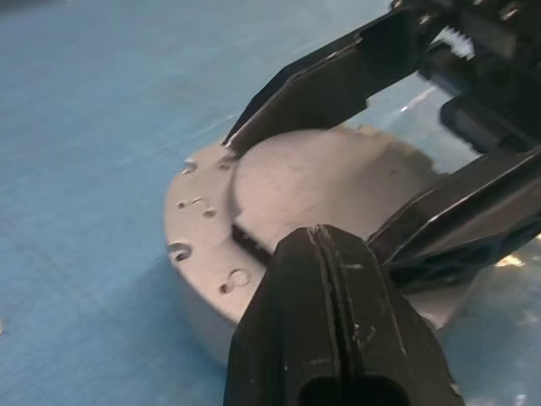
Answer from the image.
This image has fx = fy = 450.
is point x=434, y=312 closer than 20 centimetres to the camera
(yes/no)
Yes
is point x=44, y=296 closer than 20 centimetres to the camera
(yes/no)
Yes
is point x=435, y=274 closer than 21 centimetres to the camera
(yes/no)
Yes
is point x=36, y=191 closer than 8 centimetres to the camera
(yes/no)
No
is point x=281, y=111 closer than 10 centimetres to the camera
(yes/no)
No
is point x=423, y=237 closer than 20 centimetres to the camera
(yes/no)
Yes
